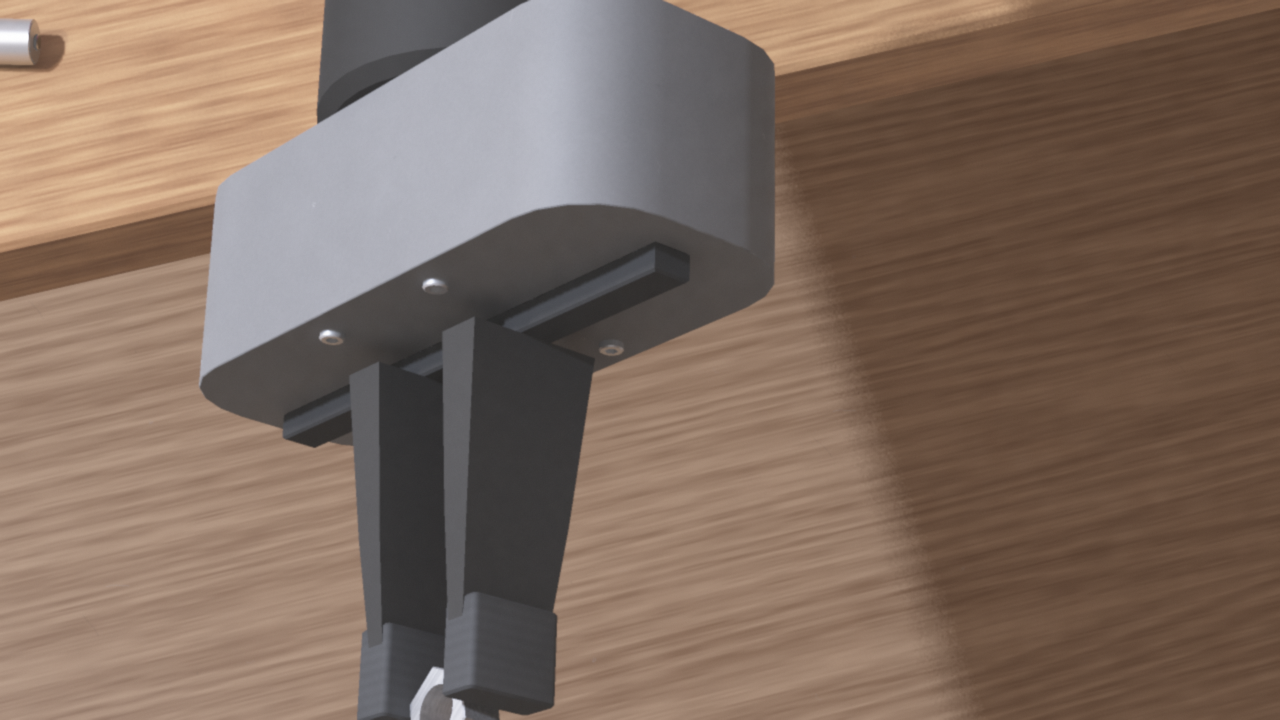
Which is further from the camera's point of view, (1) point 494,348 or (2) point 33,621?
(2) point 33,621

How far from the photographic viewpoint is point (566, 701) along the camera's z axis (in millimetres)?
1679

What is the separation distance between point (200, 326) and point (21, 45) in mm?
972

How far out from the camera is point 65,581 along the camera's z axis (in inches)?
68.06

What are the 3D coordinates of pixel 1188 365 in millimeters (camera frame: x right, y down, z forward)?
(354, 4, 1783)

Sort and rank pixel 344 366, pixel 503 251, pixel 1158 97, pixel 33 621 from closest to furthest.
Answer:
1. pixel 503 251
2. pixel 344 366
3. pixel 33 621
4. pixel 1158 97

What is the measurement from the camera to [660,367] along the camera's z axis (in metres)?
1.793

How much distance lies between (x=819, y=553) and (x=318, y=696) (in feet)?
1.056

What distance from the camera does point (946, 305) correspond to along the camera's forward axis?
1811mm

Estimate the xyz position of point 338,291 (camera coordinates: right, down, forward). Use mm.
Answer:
(-58, -13, 534)

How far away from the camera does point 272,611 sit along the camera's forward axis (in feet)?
5.625

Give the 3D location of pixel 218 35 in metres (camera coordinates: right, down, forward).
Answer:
(-0.133, -0.102, 0.869)

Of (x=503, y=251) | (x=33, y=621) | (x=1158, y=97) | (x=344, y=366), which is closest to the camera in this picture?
(x=503, y=251)

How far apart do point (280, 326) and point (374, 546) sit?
1.96 inches

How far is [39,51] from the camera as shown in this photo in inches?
34.09

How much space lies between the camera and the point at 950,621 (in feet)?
5.571

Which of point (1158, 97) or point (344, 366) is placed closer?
point (344, 366)

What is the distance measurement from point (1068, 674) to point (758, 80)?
1.206m

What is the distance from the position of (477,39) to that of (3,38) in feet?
1.231

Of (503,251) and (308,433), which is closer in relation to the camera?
(503,251)

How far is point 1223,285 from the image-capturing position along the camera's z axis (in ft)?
5.945

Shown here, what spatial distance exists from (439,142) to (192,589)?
124.1cm

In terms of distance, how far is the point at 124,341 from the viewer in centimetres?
181.4
